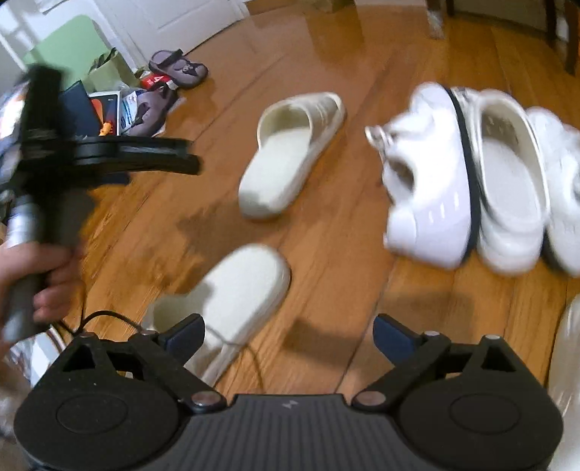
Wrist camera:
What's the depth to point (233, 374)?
27.2 cm
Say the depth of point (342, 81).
52.8 cm
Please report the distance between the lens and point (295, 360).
26.1 cm
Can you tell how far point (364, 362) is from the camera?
23.8 cm
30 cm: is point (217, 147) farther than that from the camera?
yes
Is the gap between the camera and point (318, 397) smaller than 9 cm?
yes
